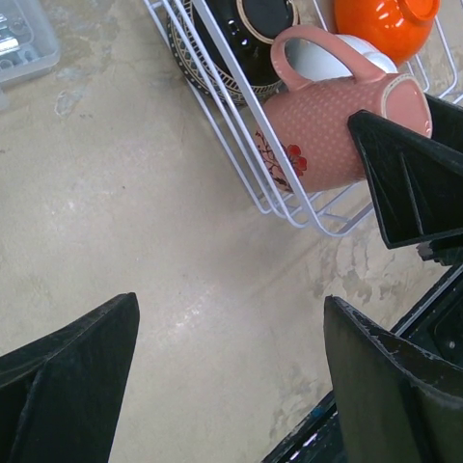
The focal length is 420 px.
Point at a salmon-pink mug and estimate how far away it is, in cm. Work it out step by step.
Location: (309, 111)
Opposite edges: (274, 130), (384, 72)
Apparent size = √((384 − 274)² + (130 − 72)²) = 124 px
Real size ≈ 7.9 cm
Distance = focal length × real size ÷ apparent size = 420 × 7.9 ÷ 124 = 26.8 cm
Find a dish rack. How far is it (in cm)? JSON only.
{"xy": [331, 211], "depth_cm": 44.5}
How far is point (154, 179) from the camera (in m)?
0.351
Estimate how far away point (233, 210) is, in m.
0.388
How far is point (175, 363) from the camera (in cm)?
36.5
